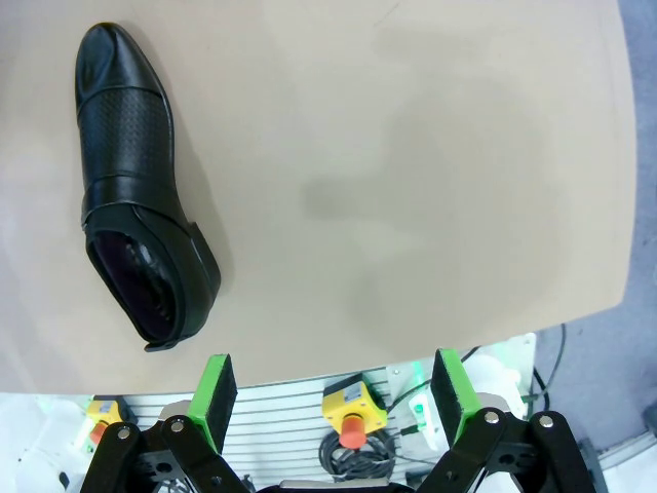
the point at (41,114) distance from viewpoint = 274 millimetres.
the point at (266,227) distance to camera = 321 millimetres.
camera depth of the point at (308,101) = 275 millimetres.
